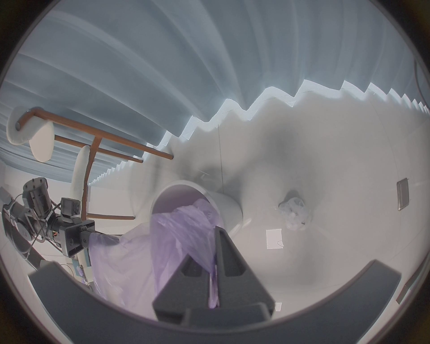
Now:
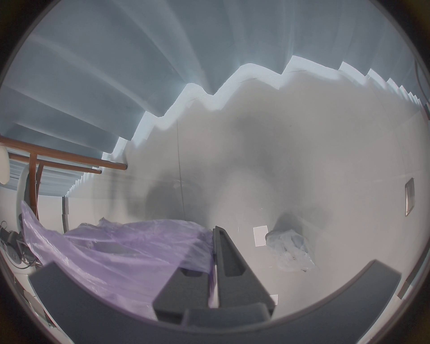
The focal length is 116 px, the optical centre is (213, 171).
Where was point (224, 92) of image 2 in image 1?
[253, 107]
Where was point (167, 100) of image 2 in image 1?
[212, 110]
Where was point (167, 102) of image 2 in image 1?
[212, 111]
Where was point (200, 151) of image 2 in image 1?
[236, 148]
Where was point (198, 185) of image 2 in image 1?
[234, 171]
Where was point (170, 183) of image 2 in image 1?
[212, 169]
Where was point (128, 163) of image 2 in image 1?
[174, 155]
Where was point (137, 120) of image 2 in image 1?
[184, 122]
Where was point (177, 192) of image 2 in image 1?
[218, 175]
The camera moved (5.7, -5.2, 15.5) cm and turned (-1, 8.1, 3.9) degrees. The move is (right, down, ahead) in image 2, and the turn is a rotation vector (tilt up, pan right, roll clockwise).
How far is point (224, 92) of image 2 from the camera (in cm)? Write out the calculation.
In image 1: (253, 107)
Lens distortion: too large to triangulate
Depth ~ 33.6 cm
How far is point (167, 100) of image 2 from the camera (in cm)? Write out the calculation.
In image 1: (212, 110)
Lens distortion: too large to triangulate
Depth ~ 32.6 cm
